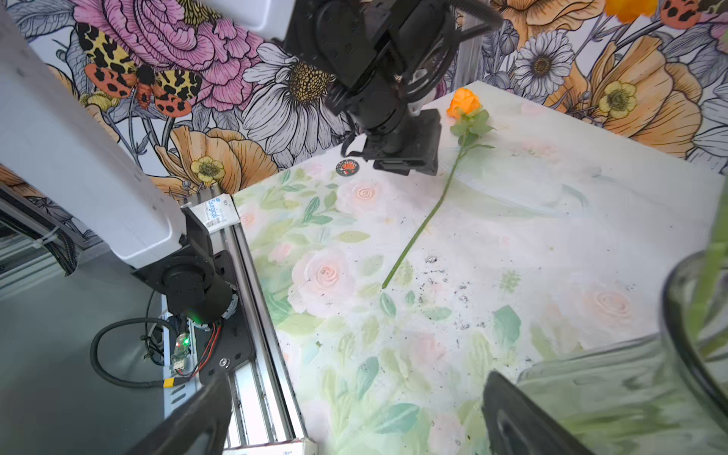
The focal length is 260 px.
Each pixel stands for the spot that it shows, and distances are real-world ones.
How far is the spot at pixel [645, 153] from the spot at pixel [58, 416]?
Approximately 97.5 cm.
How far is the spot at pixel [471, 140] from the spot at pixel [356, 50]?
Approximately 40.8 cm.
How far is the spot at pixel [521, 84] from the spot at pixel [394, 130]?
Approximately 54.3 cm.
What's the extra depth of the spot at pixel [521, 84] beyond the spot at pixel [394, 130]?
Approximately 32.6 cm.
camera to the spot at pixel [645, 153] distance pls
The spot at pixel [645, 153] sits about 45.1 cm away.
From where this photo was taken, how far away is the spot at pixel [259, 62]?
Around 48.9 cm.
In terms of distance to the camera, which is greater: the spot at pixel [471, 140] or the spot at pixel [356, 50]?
The more distant is the spot at pixel [471, 140].
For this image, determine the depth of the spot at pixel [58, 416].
Its depth is about 32.7 cm.
